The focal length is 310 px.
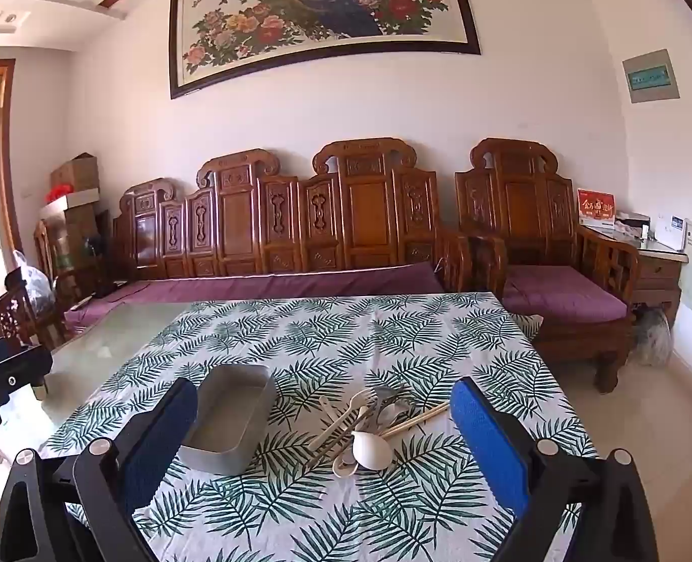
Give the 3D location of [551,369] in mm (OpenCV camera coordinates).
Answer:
(774, 315, 939)

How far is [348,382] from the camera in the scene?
549 mm

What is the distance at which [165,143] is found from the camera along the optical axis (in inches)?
62.79

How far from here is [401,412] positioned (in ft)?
1.47

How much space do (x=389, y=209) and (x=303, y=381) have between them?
1.13 m

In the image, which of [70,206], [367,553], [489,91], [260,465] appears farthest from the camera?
[70,206]

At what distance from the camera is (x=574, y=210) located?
1.33m

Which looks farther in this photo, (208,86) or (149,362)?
(208,86)

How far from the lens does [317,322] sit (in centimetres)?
79.2

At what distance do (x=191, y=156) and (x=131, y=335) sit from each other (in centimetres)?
128.0

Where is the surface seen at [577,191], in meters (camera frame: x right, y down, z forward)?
(1.314, -0.518, 1.335)

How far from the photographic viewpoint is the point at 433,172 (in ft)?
4.74

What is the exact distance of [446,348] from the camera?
0.63m

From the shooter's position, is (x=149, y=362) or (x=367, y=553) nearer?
(x=367, y=553)

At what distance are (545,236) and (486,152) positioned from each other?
53.0cm

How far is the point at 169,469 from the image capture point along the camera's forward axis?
34.5cm

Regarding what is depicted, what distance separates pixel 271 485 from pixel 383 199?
1.37 m

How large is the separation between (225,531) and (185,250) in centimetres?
171.7

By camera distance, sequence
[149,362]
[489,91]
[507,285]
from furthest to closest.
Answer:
[489,91]
[507,285]
[149,362]

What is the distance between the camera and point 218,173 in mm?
1594

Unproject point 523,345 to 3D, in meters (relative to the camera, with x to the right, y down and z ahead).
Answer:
(0.394, 0.137, 0.596)

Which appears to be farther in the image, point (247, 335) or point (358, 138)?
point (358, 138)

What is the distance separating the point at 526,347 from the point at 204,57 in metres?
2.10
